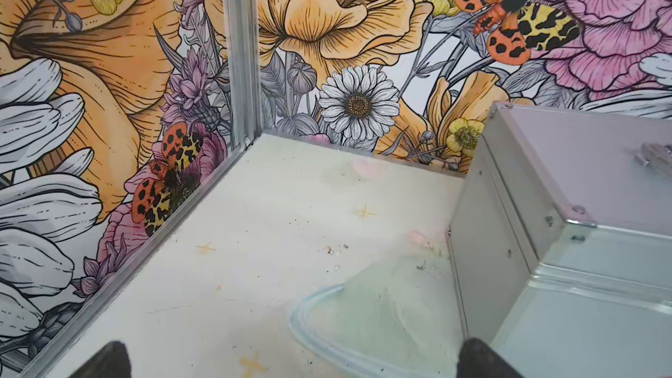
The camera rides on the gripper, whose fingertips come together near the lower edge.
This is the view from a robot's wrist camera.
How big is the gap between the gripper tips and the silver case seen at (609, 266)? 0.202 m
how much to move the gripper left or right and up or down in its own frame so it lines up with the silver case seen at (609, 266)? right by 0.179 m, down by 0.044 m
